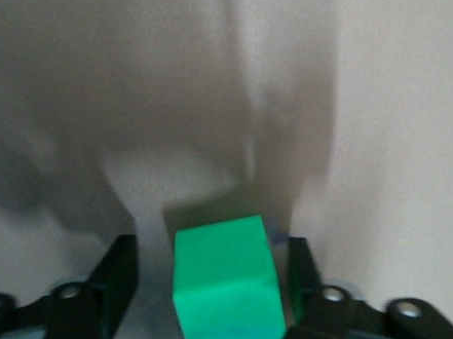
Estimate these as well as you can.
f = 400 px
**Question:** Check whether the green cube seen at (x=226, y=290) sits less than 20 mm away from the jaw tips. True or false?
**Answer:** false

